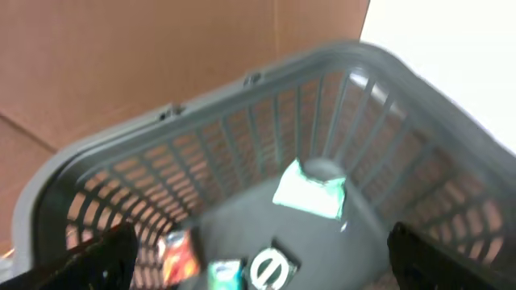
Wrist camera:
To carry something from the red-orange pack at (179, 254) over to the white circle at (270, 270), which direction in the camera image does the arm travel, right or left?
right
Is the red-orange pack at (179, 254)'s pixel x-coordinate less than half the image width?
yes
